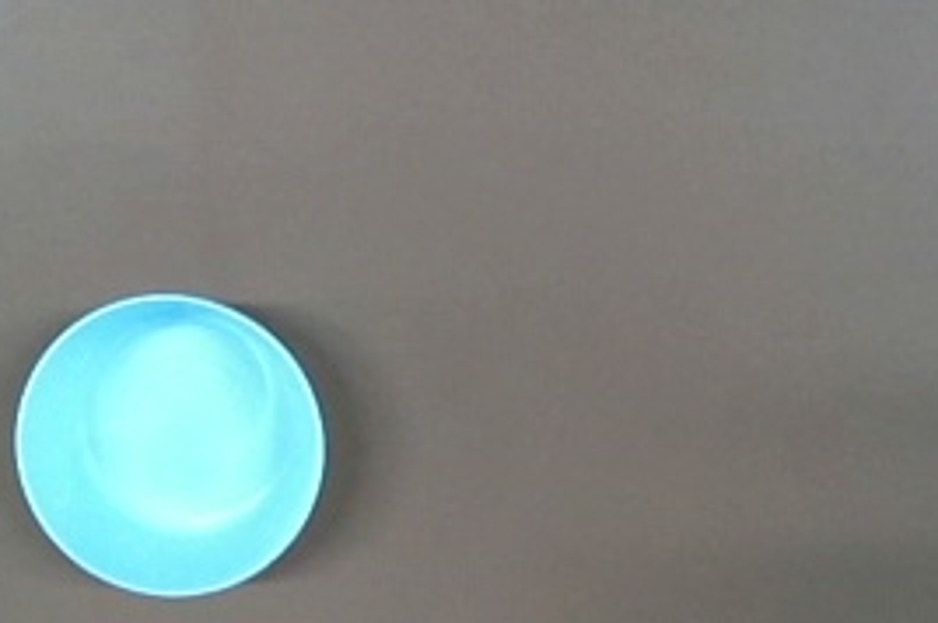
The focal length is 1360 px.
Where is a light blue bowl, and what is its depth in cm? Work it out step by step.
Location: (169, 421)
Opposite edges: (62, 336), (279, 554)
Span in the image = sqrt((279 - 62)^2 + (554 - 336)^2) = 308 px
Actual span ≈ 12.2 cm
Distance = focal length * actual span / span in the image = 1360 * 12.2 / 308 = 53.9 cm
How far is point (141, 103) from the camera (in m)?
0.548
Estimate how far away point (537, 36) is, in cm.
54.0
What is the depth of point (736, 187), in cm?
54.6
